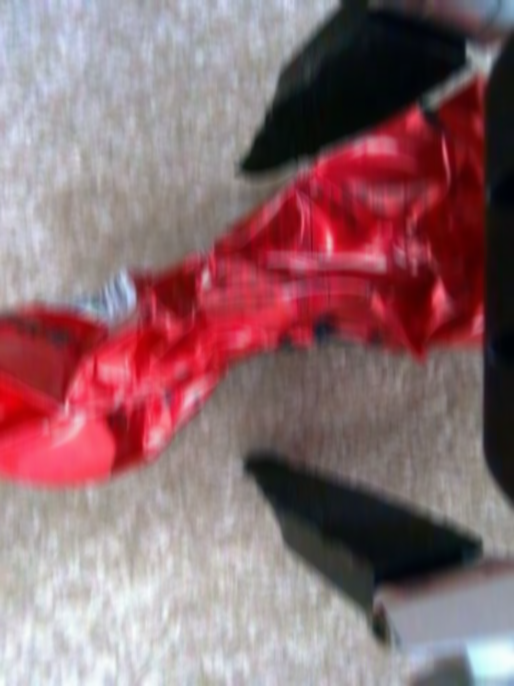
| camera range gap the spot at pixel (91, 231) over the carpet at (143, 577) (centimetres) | 2.0 |
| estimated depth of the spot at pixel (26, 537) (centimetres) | 13.0 |
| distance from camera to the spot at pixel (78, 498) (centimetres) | 12.9 |
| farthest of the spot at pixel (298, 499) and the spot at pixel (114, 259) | spot at pixel (114, 259) |
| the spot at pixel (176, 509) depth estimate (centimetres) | 12.7 |
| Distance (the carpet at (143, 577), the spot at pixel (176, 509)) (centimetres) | 2.7 |
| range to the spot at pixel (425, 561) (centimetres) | 7.0 |
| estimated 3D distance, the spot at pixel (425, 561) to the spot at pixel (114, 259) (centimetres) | 13.0 |
